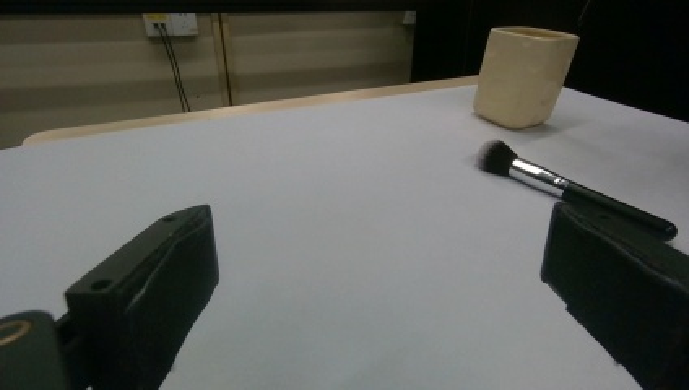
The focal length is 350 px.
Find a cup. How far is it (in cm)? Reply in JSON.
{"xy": [530, 52], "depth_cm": 39.2}
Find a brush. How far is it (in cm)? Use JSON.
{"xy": [498, 161], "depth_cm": 34.0}
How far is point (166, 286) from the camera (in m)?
0.070
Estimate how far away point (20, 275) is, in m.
0.217
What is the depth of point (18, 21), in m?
1.068
